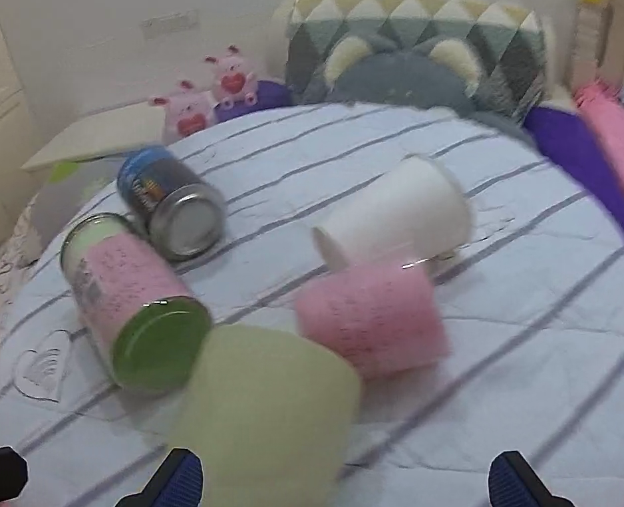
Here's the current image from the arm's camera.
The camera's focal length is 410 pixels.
Taking 98 millimeters as the threshold, is pixel [420, 273] beyond it from the camera?
Answer: yes
Of pixel [203, 51] and pixel [506, 367], which is a longer way from the camera?
Answer: pixel [203, 51]
distance from camera to pixel [306, 241], in millimetres? Digits only.
Answer: 314
In terms of distance to the camera, which is greater: pixel [476, 492] or pixel [18, 241]?
Answer: pixel [18, 241]
